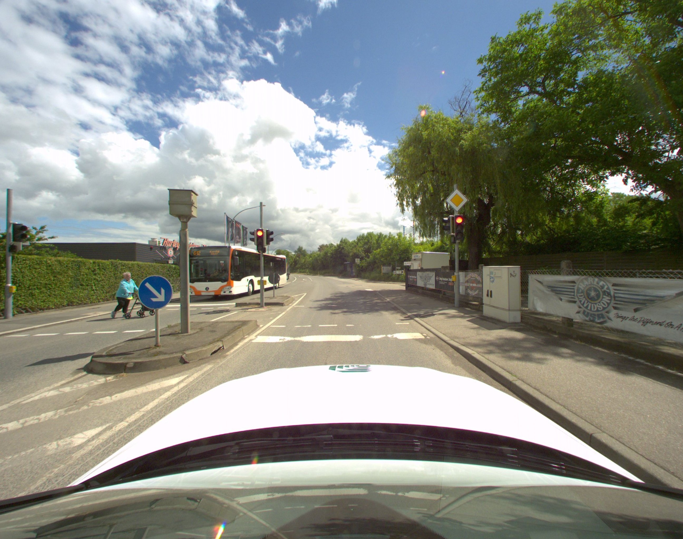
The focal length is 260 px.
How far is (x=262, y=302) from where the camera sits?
1041 centimetres

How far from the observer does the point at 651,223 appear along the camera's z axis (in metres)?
12.8

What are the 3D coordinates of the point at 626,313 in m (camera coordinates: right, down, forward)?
(4.29, 0.68, 3.92)

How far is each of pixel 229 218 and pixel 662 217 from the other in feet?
111

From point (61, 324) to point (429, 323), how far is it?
1096 cm

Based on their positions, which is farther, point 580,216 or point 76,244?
point 76,244

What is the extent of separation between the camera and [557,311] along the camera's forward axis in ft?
16.8

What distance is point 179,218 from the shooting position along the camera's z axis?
5432 millimetres

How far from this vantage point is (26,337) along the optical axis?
21.0 feet

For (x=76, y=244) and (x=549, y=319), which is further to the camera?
(x=76, y=244)

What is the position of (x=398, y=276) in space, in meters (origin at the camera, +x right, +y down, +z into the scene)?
(6.91, 1.15, 33.57)

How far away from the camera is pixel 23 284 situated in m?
8.98

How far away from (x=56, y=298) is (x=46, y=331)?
4354 mm

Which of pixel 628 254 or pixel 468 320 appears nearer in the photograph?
pixel 468 320

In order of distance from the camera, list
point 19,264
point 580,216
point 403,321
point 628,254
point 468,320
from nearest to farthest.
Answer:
1. point 468,320
2. point 403,321
3. point 19,264
4. point 628,254
5. point 580,216

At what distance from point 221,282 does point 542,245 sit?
2155 cm

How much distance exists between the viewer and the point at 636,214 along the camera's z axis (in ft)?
42.4

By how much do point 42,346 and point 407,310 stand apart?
9.22 meters

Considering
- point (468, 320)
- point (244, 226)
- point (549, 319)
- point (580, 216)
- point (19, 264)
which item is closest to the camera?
point (549, 319)

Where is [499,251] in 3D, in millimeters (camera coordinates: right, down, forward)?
(12035, -1275, 19998)

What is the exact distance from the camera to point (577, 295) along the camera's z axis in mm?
4736

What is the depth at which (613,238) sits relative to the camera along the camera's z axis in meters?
13.1

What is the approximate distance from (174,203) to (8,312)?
891cm
